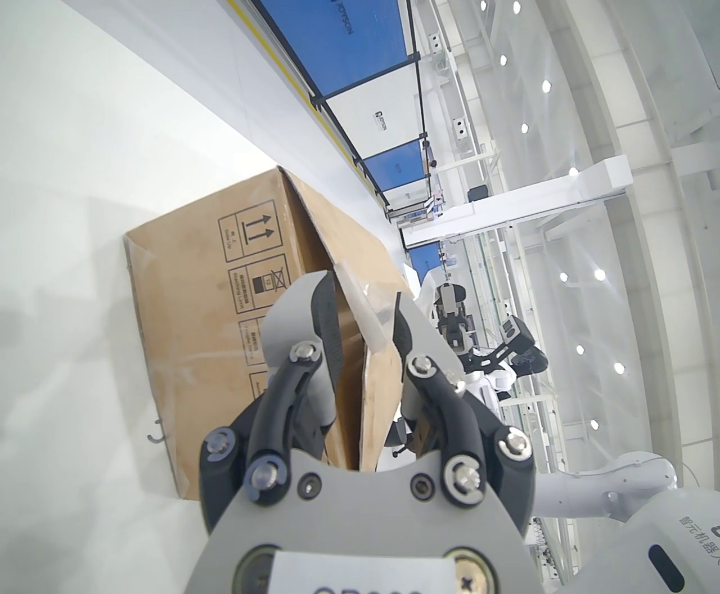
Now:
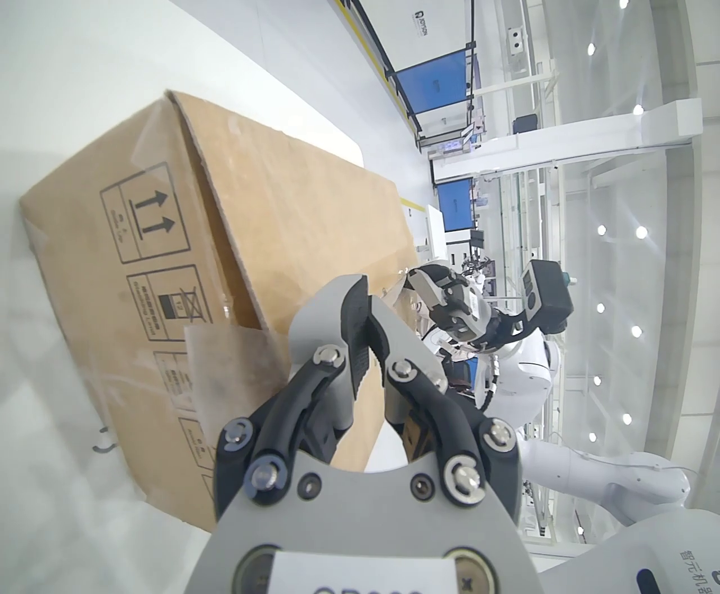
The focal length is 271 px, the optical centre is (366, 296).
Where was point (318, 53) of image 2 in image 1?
[297, 147]
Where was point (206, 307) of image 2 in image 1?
[288, 279]
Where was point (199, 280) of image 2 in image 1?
[286, 263]
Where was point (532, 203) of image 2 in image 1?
[497, 259]
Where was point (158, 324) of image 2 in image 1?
[248, 299]
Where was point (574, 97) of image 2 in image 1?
[516, 167]
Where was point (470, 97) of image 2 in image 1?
[428, 175]
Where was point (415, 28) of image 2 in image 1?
[376, 125]
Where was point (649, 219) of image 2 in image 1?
[604, 262]
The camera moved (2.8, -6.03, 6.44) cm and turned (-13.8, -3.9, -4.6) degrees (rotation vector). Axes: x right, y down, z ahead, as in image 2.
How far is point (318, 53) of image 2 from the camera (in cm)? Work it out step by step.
Match in image 1: (297, 147)
Lens distortion: too large to triangulate
Estimated depth ~ 169.4 cm
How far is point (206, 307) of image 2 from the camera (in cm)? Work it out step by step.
Match in image 1: (288, 279)
Lens distortion: small
Without the rotation = (288, 279) rotated by (13.8, 3.9, 4.6) degrees = (309, 206)
Shift in x = 309 - 206 = 103 px
Pixels from centre = 309 - 366 = -57 px
Depth = (focal length * move right - pixels from centre * move ahead) / shift = (271 * 2.8 - (-57) * 6.44) / 103 = (758.8 - (-367.08)) / 103 = 1125.88 / 103 = 10.9 cm
